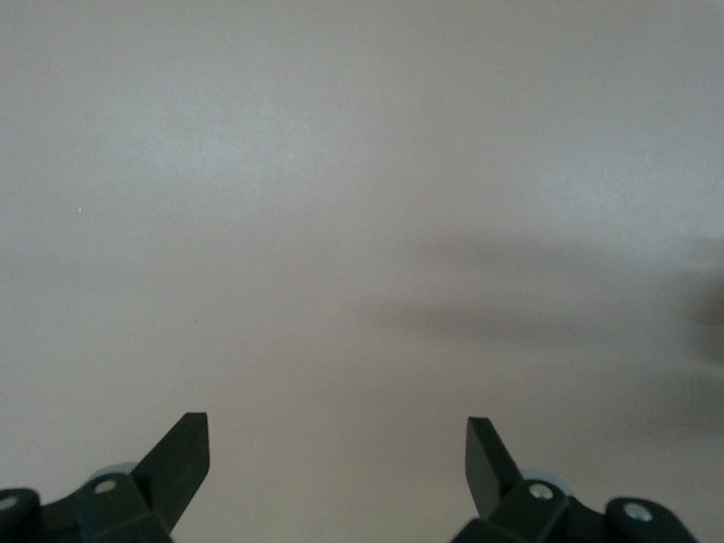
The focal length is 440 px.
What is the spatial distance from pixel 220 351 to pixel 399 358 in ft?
0.809

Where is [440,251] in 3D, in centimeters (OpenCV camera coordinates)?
(9.8, -3.2, 57.2)

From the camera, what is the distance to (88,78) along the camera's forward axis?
54.4cm

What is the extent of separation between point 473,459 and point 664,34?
0.612m

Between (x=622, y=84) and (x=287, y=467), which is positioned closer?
(x=622, y=84)

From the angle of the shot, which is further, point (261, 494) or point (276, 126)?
point (261, 494)

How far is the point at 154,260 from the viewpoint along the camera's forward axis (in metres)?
0.581

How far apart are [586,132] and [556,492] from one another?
54.8 centimetres

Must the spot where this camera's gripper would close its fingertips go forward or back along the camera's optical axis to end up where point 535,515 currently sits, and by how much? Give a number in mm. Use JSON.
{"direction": "back", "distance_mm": 66}

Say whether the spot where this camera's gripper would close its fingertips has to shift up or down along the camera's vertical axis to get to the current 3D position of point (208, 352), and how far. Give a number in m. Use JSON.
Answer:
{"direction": "down", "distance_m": 0.042}

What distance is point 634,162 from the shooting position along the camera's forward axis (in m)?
0.549

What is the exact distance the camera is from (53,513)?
10.5cm

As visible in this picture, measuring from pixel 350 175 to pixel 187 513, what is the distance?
545mm

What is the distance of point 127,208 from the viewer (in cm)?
57.0

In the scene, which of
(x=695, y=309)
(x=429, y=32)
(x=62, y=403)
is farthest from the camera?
(x=62, y=403)

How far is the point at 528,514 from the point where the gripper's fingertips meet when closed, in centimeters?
8.1

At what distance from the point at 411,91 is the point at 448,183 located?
0.123 metres

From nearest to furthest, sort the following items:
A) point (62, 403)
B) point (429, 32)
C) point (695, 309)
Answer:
point (429, 32) → point (695, 309) → point (62, 403)

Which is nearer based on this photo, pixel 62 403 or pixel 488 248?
pixel 488 248

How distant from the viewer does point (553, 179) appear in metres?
0.555

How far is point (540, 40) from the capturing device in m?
0.528

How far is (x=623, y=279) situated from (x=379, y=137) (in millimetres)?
370

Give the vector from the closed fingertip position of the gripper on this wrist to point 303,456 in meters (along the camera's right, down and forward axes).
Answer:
(-0.078, 0.195, 0.460)

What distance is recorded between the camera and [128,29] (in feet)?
1.750

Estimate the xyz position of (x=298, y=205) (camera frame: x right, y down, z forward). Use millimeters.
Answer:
(-87, -92, 565)

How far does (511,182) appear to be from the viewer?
0.556m

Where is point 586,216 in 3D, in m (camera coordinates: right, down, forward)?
(0.285, -0.077, 0.562)
